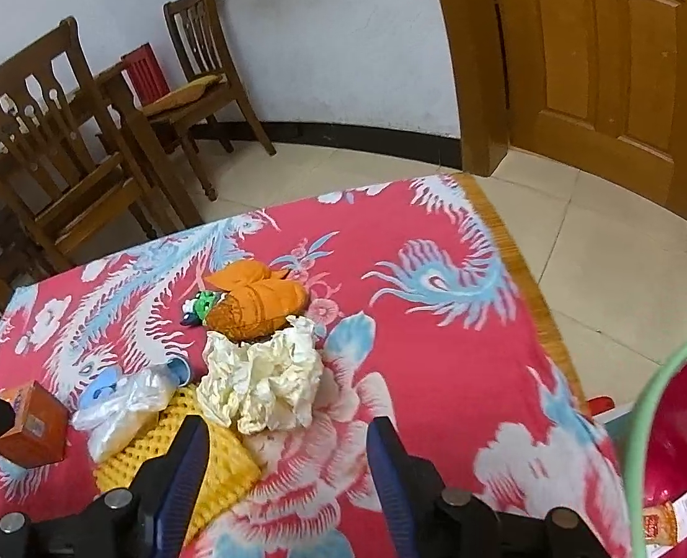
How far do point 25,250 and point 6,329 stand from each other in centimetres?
98.7

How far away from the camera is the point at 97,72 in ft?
6.056

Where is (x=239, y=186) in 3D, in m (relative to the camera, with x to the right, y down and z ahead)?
(-0.451, -0.422, 1.628)

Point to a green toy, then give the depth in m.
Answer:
(204,304), 0.245 m

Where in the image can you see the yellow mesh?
[230, 469]

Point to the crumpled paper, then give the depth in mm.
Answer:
(263,382), 165 mm

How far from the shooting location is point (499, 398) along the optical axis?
175mm

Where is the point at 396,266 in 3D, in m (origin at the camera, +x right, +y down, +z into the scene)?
(0.036, -0.008, 0.257)

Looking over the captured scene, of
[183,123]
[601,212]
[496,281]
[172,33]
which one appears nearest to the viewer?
[496,281]

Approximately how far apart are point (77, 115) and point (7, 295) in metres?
0.606

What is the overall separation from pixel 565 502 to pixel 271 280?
20.8 centimetres

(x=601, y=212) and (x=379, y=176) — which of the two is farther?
(x=379, y=176)

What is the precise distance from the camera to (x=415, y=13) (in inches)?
39.10

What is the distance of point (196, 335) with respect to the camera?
249mm

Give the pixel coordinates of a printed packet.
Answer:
(666,524)

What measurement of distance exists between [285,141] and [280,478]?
185.1 centimetres

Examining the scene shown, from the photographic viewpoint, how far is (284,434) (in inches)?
7.30

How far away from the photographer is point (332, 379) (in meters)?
0.204

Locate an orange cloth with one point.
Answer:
(260, 298)

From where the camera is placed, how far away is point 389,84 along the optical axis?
1275 millimetres

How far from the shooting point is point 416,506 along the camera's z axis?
72mm

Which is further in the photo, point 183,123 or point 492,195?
point 183,123
